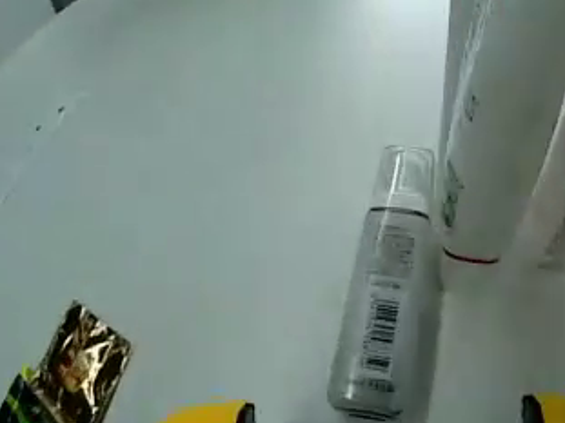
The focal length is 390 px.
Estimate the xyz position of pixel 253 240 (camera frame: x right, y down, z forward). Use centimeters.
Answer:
(-1.5, 1.5, 20.1)

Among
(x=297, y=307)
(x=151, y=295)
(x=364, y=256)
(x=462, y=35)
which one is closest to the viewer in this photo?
(x=462, y=35)

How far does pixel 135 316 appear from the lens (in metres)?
0.19

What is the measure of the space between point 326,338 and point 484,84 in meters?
0.12

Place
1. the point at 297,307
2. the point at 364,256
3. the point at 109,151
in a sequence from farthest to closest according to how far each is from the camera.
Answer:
the point at 109,151 > the point at 297,307 > the point at 364,256

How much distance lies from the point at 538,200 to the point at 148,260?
0.20 meters

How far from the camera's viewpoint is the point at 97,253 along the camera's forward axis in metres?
0.23

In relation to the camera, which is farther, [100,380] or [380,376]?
[100,380]

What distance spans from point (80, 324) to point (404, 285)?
18.1 cm

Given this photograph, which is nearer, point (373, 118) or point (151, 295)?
point (151, 295)

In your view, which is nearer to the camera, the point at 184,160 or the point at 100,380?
the point at 100,380

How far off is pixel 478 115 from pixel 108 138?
0.982 ft

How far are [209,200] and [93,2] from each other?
0.80 meters

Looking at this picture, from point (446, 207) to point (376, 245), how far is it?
36mm

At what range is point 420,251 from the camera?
0.14 meters

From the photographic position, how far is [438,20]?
0.31m

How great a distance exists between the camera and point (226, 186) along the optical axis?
0.23m

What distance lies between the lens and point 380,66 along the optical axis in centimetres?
27.5

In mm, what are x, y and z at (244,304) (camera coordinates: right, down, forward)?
(-19, 44, 181)

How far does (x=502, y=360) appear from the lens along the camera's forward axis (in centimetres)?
13.2

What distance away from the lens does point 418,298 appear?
0.445 feet

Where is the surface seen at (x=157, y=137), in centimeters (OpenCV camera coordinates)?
(-9.8, -5.6, 28.2)

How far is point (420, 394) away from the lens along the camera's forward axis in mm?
135
